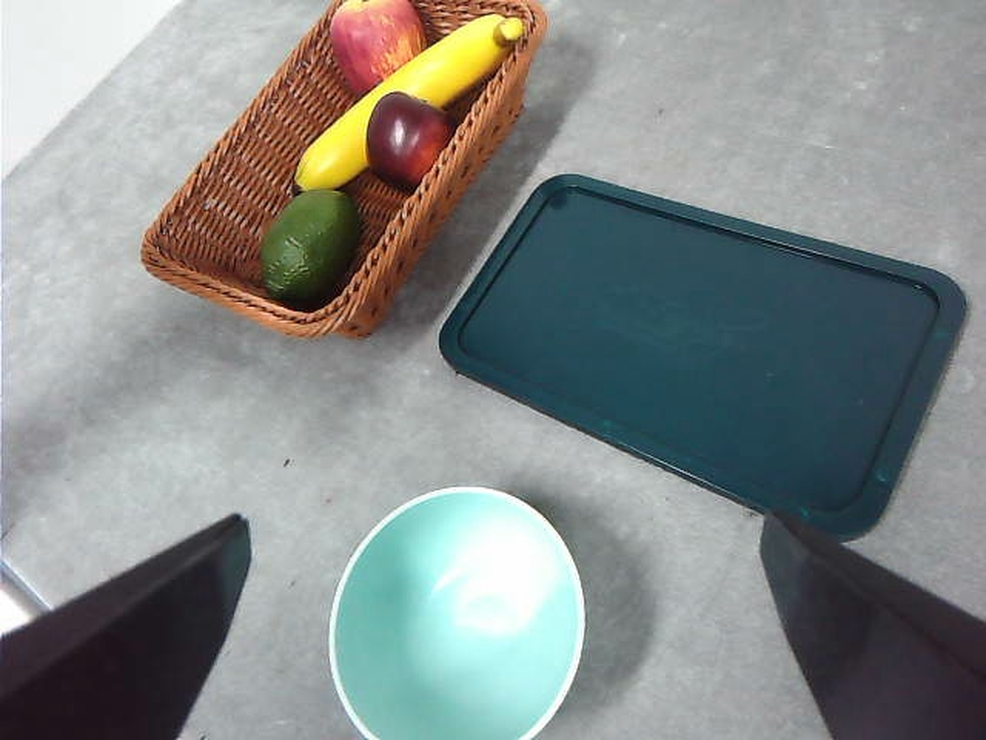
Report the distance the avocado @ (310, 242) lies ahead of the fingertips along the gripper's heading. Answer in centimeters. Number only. 34.1
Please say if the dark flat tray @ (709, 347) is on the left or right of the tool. right
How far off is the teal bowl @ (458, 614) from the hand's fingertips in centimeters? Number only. 26.8
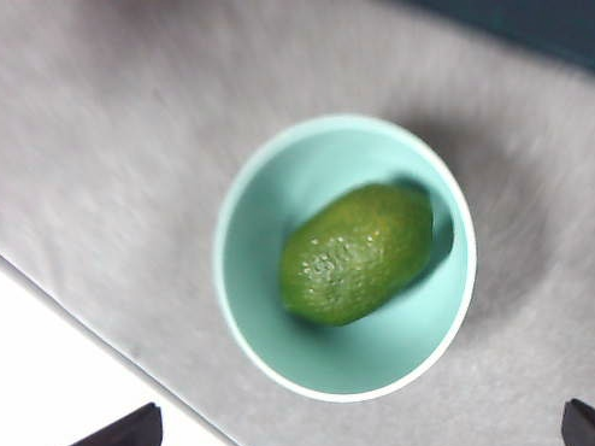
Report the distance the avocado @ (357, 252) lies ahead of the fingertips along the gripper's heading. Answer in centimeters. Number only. 12.3
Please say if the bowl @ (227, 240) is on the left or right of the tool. left
